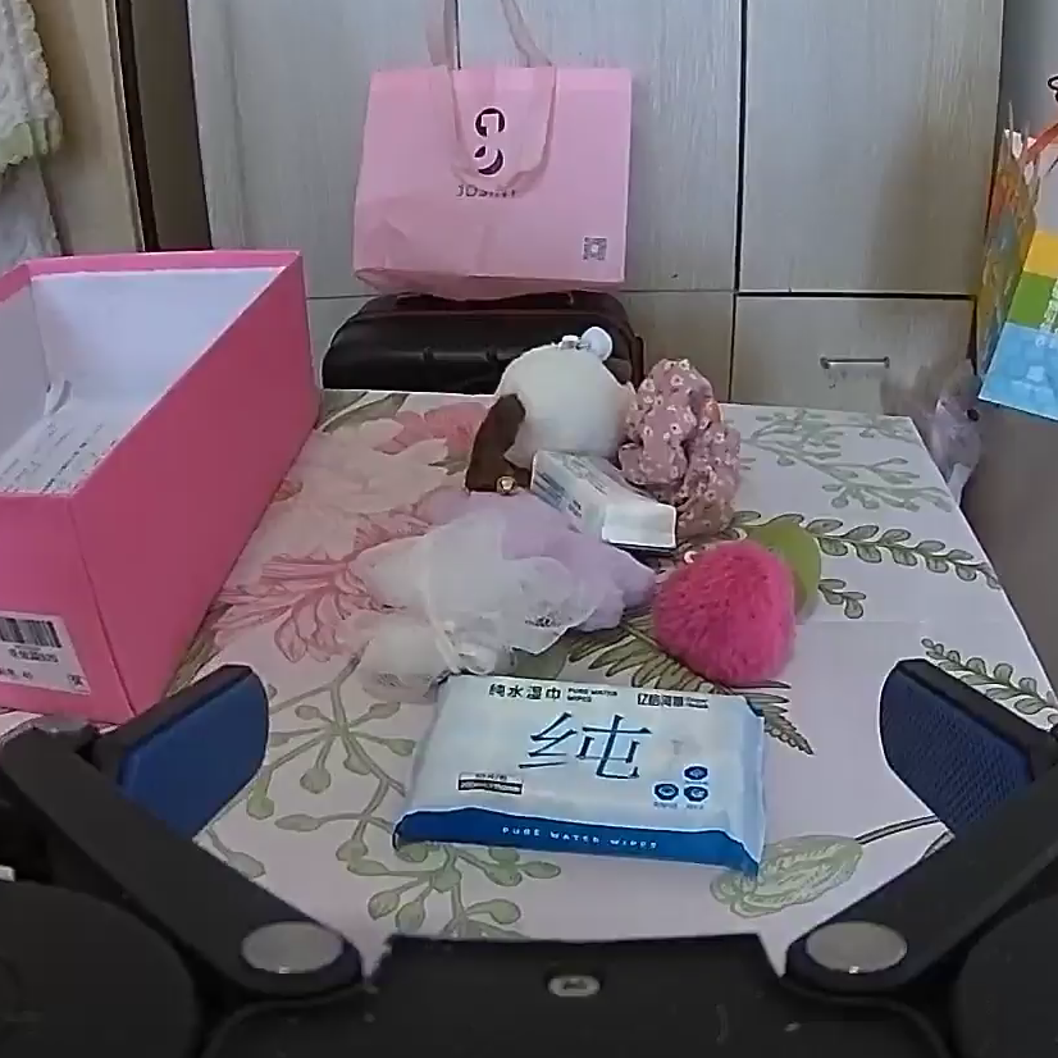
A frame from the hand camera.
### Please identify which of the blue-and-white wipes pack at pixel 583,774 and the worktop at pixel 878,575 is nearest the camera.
the blue-and-white wipes pack

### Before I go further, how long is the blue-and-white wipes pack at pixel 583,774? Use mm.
123 millimetres

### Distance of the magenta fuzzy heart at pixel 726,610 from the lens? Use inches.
14.2 inches

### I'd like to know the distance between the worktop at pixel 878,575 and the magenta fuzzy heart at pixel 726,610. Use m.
0.123 metres

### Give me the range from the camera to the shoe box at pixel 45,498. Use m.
0.294 metres

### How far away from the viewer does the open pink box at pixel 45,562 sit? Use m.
0.306 metres

